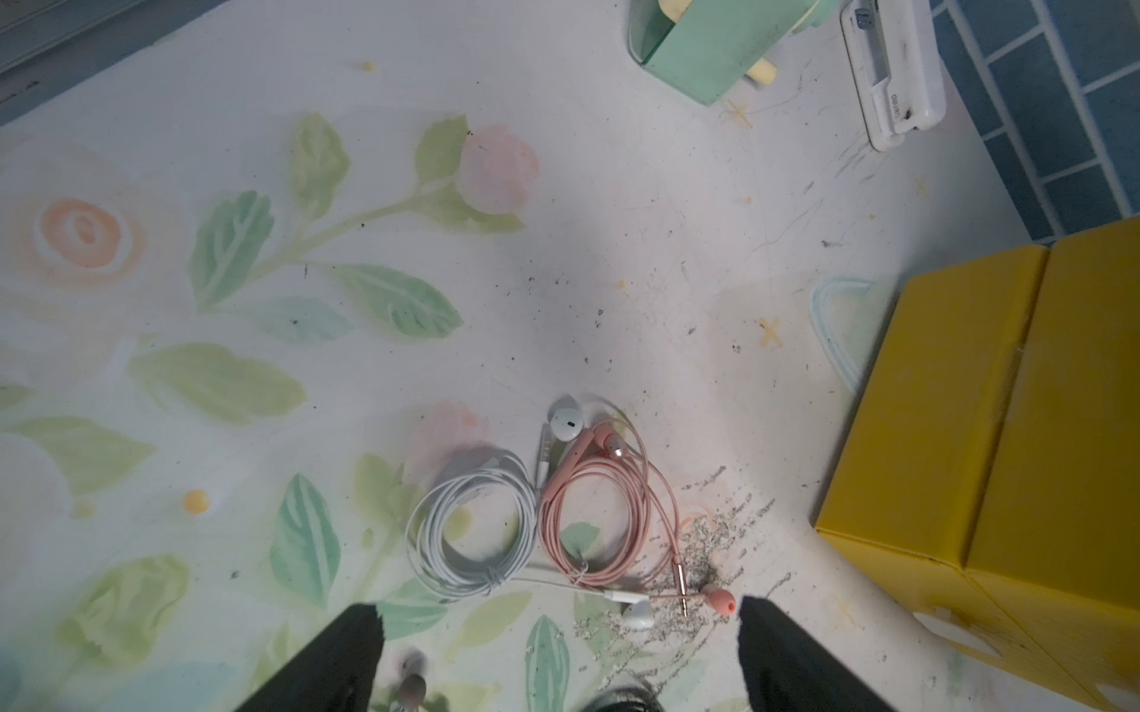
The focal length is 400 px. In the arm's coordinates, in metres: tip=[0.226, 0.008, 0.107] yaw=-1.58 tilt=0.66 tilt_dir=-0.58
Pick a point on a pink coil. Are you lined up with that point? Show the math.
Pink coil: pixel (608, 474)
Where the gripper would land if lowered vertically: (474, 512)
Offset right in the picture ≈ 0.070 m
Offset up in the picture ≈ 0.013 m
Picture right, in the arm's axes = (cos(yaw), sin(yaw)) = (cos(-1.58), sin(-1.58)) = (-0.009, -1.000)
Picture up, in the arm's axes = (-sin(yaw), cos(yaw)) = (1.000, -0.009)
Move = offset right * picture right + offset up * picture up = 0.070 * (-0.009, -1.000) + 0.013 * (1.000, -0.009) = (0.012, -0.070) m
New position = tip + move = (0.226, 0.008) + (0.012, -0.070) = (0.238, -0.062) m
Length of the move = sqrt(0.012^2 + (-0.070)^2) = 0.071 m
Lined up (within 0.02 m)? 0.071 >= 0.02, so no
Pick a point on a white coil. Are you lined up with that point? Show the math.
White coil: pixel (431, 542)
Where the gripper would land if lowered vertically: (474, 512)
Offset right in the picture ≈ -0.019 m
Offset up in the picture ≈ -0.009 m
Picture right, in the arm's axes = (cos(yaw), sin(yaw)) = (cos(-1.58), sin(-1.58)) = (-0.009, -1.000)
Picture up, in the arm's axes = (-sin(yaw), cos(yaw)) = (1.000, -0.009)
Move = offset right * picture right + offset up * picture up = -0.019 * (-0.009, -1.000) + (-0.009) * (1.000, -0.009) = (-0.009, 0.019) m
New position = tip + move = (0.226, 0.008) + (-0.009, 0.019) = (0.217, 0.027) m
Length of the move = sqrt((-0.009)^2 + 0.019^2) = 0.021 m
Lined up (within 0.02 m)? 0.021 >= 0.02, so no
